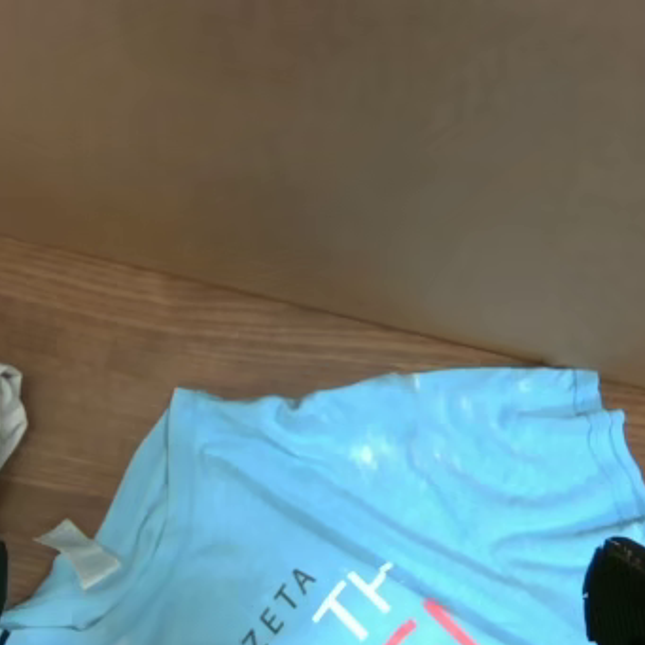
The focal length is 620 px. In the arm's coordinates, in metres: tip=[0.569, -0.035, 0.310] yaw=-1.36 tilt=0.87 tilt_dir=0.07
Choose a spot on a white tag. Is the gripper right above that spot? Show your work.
White tag: at (95, 564)
Spot straight below the gripper: (219, 589)
Offset right in the picture ≈ -0.076 m
Offset up in the picture ≈ 0.013 m
Picture right, in the arm's axes = (cos(yaw), sin(yaw)) = (cos(-1.36), sin(-1.36)) = (0.209, -0.978)
Picture up, in the arm's axes = (-sin(yaw), cos(yaw)) = (0.978, 0.209)
Move = offset right × picture right + offset up × picture up = -0.076 × (0.209, -0.978) + 0.013 × (0.978, 0.209) = (-0.003, 0.077) m
Target = tip + move = (0.569, -0.035) + (-0.003, 0.077) = (0.566, 0.042) m
Length of the move = √((-0.003)² + 0.077²) = 0.077 m
Lined up (within 0.02 m)? 0.077 ≥ 0.02, so no
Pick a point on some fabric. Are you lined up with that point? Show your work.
Fabric: at (356, 530)
Spot straight below the gripper: (219, 589)
Offset right in the picture ≈ 0.088 m
Offset up in the picture ≈ 0.036 m
Picture right, in the arm's axes = (cos(yaw), sin(yaw)) = (cos(-1.36), sin(-1.36)) = (0.209, -0.978)
Picture up, in the arm's axes = (-sin(yaw), cos(yaw)) = (0.978, 0.209)
Move = offset right × picture right + offset up × picture up = 0.088 × (0.209, -0.978) + 0.036 × (0.978, 0.209) = (0.054, -0.079) m
Target = tip + move = (0.569, -0.035) + (0.054, -0.079) = (0.623, -0.114) m
Length of the move = √(0.054² + (-0.079)²) = 0.096 m
Lined up (within 0.02 m)? 0.096 ≥ 0.02, so no
